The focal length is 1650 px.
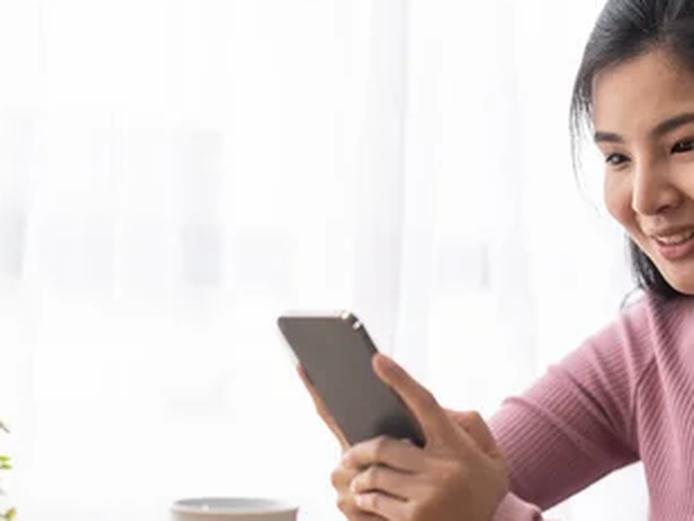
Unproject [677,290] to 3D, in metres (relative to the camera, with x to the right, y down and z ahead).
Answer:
(0.34, 0.03, 1.68)

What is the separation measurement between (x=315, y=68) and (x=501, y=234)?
1.51 ft

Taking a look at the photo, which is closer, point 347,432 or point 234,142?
point 347,432

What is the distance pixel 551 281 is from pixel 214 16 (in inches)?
31.1

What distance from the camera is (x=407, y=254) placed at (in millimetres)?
2605

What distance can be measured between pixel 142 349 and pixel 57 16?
46 centimetres

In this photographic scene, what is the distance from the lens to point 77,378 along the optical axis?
224cm

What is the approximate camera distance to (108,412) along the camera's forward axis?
7.42 feet

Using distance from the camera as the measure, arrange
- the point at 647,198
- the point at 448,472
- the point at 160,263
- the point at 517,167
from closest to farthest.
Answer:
the point at 448,472 < the point at 647,198 < the point at 160,263 < the point at 517,167

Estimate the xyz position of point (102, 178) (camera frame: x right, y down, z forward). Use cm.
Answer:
(-33, -11, 226)

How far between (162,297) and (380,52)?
541mm

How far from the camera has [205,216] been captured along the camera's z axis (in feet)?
7.75

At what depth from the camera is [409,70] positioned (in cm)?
263

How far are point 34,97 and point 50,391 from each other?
15.4 inches

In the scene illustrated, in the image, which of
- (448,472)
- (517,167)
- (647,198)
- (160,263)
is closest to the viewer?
(448,472)

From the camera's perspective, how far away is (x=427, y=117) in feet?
8.63

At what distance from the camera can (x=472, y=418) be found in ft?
4.38

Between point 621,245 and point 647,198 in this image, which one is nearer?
point 647,198

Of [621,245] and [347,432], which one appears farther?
[621,245]

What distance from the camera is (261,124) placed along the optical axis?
2415 millimetres

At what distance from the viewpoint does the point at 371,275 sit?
2.55 metres

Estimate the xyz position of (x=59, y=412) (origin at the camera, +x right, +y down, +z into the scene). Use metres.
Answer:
(-0.39, 0.20, 2.23)

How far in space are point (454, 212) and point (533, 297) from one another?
0.21m
